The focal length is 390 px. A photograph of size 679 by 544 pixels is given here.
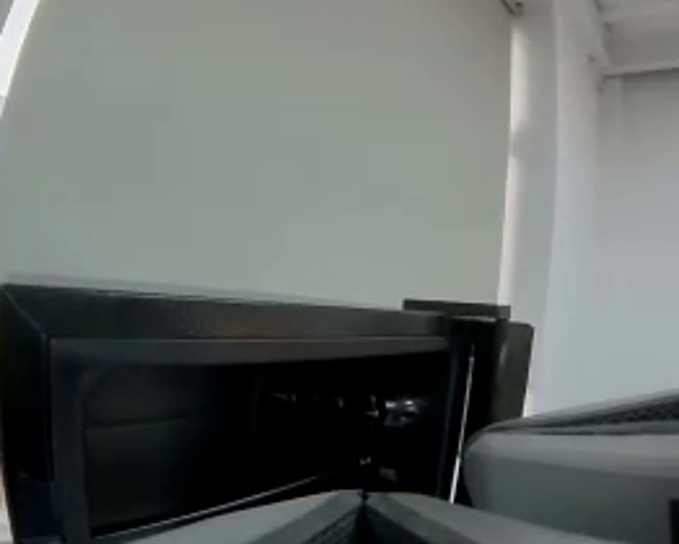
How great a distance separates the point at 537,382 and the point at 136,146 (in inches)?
68.17

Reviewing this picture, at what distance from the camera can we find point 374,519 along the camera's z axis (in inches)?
3.58

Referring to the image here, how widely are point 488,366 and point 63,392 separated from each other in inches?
13.30

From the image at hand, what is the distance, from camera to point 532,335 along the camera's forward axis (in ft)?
1.20

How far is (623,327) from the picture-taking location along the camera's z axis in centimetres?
215.1

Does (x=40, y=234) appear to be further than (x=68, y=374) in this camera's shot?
Yes

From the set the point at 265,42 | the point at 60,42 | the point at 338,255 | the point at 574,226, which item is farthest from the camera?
the point at 574,226

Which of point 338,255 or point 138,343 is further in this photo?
point 338,255

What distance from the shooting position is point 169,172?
0.73 meters

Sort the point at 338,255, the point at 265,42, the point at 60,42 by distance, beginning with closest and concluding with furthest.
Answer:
the point at 60,42 < the point at 265,42 < the point at 338,255

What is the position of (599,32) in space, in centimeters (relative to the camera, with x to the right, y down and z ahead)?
(165.1, -159.5, 204.7)

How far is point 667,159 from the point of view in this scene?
80.26 inches

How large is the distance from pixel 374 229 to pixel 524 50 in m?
1.44

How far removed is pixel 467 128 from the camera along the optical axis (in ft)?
4.82

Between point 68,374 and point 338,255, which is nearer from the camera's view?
point 68,374

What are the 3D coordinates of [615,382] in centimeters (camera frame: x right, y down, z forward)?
(179.5, 69.7, 214.4)

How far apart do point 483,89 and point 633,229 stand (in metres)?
1.50

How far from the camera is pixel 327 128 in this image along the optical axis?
98.4 centimetres

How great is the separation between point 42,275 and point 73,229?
0.313 feet

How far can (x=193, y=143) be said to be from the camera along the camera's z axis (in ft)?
2.48

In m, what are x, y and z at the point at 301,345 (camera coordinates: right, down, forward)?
(-0.023, 0.045, 0.237)

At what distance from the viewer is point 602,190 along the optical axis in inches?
90.40

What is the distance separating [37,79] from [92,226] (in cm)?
27.6
